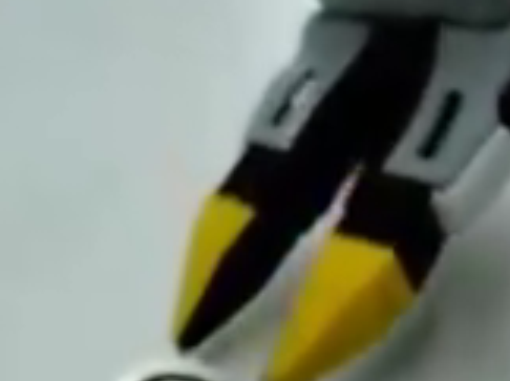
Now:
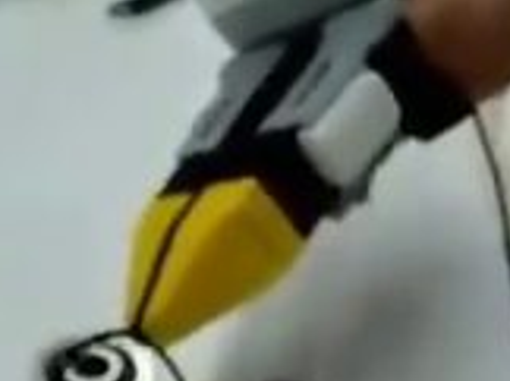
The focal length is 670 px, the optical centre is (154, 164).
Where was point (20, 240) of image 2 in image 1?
[74, 228]
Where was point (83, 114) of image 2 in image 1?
[137, 79]
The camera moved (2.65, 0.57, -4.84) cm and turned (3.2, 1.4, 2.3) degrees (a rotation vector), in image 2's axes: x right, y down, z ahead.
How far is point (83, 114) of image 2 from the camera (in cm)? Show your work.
Same point in image 1: (137, 79)
Lens distortion: small
With the camera's turn undone = (137, 79) rotated by (-3.2, -1.4, -2.3) degrees = (118, 118)
Shift in x = 118 - 83 = 35 px
Pixels from centre = 118 - 154 = -36 px
Depth = (focal length * move right - pixels from centre * move ahead) / shift = (670 * 2.65 - (-36) * (-4.84)) / 35 = (1775.5 - 174.24) / 35 = 1601.26 / 35 = 45.8 cm
